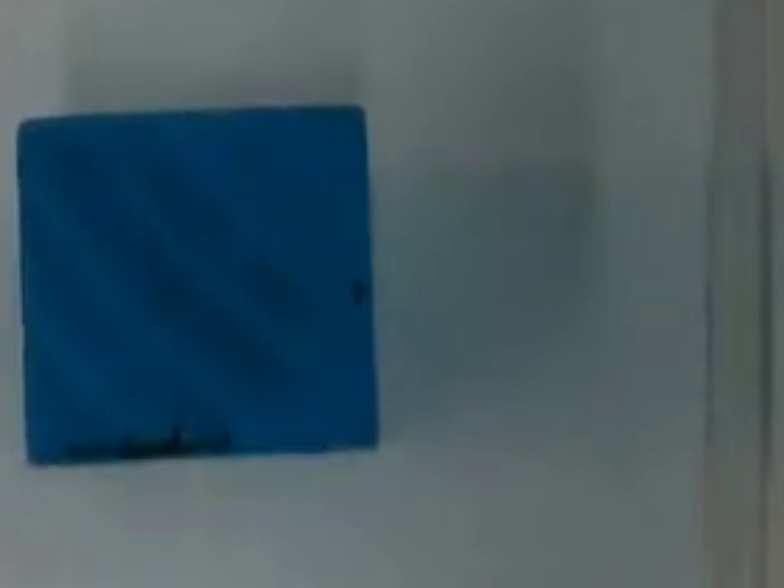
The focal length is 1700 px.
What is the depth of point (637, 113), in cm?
29.5
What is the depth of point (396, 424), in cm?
28.7
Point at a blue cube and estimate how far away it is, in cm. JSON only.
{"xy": [194, 239], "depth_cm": 23.7}
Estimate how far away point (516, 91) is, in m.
0.294
